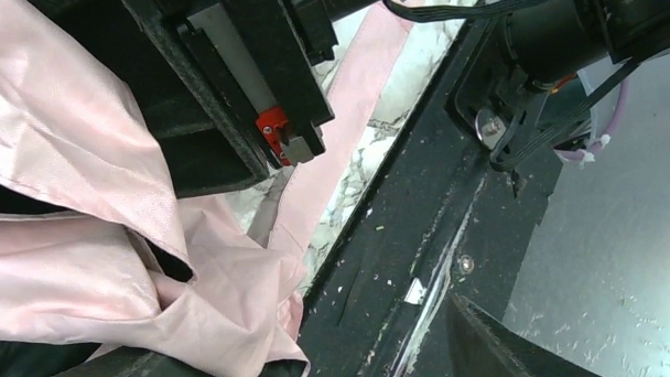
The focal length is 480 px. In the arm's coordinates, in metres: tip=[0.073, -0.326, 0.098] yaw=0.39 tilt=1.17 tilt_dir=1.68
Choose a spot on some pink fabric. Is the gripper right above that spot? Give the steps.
Pink fabric: at (7, 99)
Where the gripper would land: (239, 320)
Error right in the image: about -0.087 m
Error up in the image: about 0.028 m
Image right, in the arm's axes = (cos(yaw), sin(yaw)) = (cos(0.39), sin(0.39)) = (0.925, 0.380)
Image up, in the arm's axes = (-sin(yaw), cos(yaw)) = (-0.380, 0.925)
Move = error right * image right + error up * image up = -0.087 * (0.925, 0.380) + 0.028 * (-0.380, 0.925) = (-0.091, -0.007) m
New position = tip + move = (0.073, -0.326) + (-0.091, -0.007) = (-0.018, -0.333) m
Distance to move = sqrt((-0.091)^2 + (-0.007)^2) = 0.091 m
Lined up (within 0.02 m)? 0.091 >= 0.02, so no
